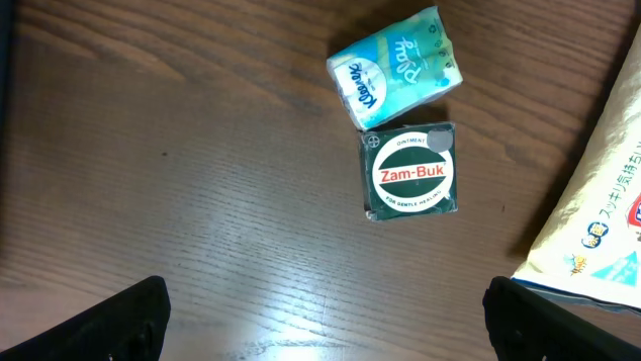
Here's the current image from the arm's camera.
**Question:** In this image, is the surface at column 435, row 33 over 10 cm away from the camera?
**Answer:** yes

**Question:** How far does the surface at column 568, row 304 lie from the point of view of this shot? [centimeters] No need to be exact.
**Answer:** Close to 27 cm.

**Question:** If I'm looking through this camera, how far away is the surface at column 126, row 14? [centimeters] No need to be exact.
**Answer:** Close to 22 cm.

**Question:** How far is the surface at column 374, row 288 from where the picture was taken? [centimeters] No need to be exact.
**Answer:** I'd estimate 27 cm.

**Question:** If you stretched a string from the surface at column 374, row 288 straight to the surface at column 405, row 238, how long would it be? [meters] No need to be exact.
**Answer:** ~0.05 m

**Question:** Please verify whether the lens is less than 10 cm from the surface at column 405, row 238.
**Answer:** no

